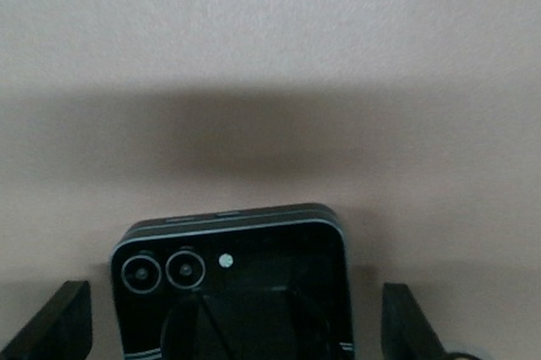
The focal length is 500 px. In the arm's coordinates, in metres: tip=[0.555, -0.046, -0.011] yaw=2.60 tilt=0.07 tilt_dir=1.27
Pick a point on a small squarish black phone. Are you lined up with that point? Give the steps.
Small squarish black phone: at (233, 305)
Where the gripper would land: (237, 294)
Error right in the picture ≈ 0.000 m
Error up in the picture ≈ 0.008 m (measured in the arm's xy plane; from this camera angle, the point appears below the landing spot)
Picture right, in the arm's axes = (cos(yaw), sin(yaw)) = (cos(2.60), sin(2.60)) = (-0.857, 0.516)
Picture up, in the arm's axes = (-sin(yaw), cos(yaw)) = (-0.516, -0.857)
Move = error right × picture right + error up × picture up = 0.000 × (-0.857, 0.516) + 0.008 × (-0.516, -0.857) = (-0.004, -0.007) m
New position = tip + move = (0.555, -0.046) + (-0.004, -0.007) = (0.551, -0.053) m
Length of the move = √((-0.004)² + (-0.007)²) = 0.008 m
Lined up (within 0.02 m)? 0.008 < 0.02, so yes
